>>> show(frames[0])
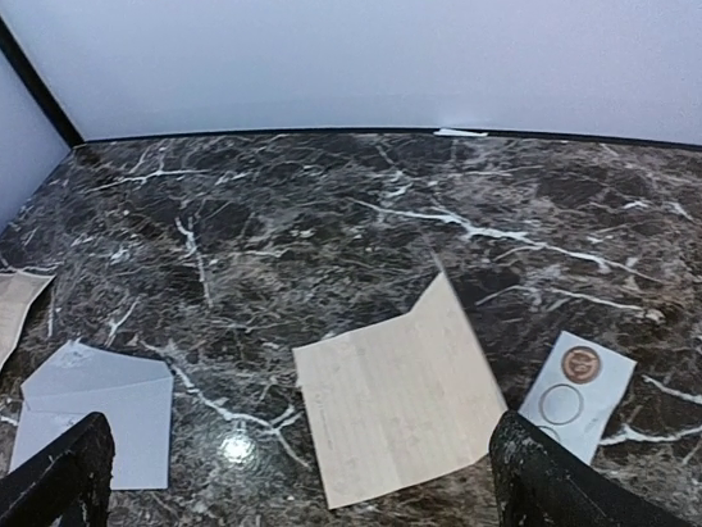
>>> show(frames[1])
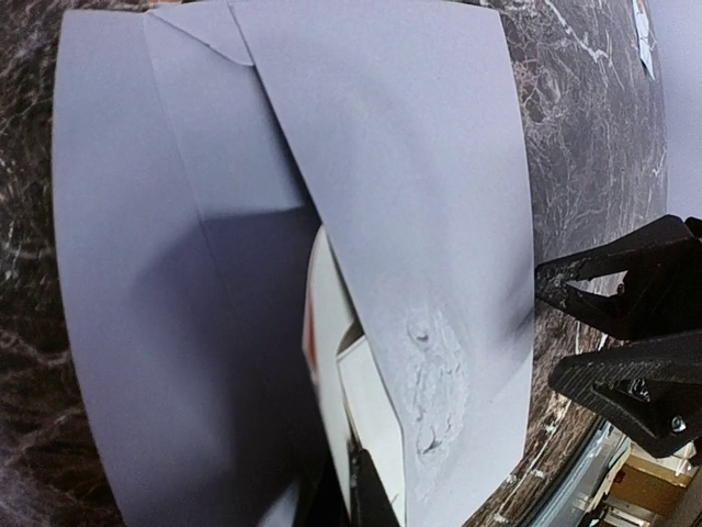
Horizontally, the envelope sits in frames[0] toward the left.
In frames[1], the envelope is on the left.
